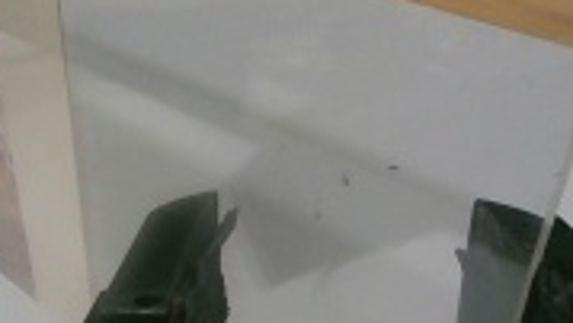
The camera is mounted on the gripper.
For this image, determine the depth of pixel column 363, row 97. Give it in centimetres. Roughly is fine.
8
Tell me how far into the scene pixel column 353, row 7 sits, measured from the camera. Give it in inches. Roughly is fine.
3
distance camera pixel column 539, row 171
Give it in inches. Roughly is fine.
3
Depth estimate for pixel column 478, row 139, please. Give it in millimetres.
70
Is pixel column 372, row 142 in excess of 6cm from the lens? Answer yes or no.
yes
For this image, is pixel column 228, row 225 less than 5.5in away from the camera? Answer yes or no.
yes
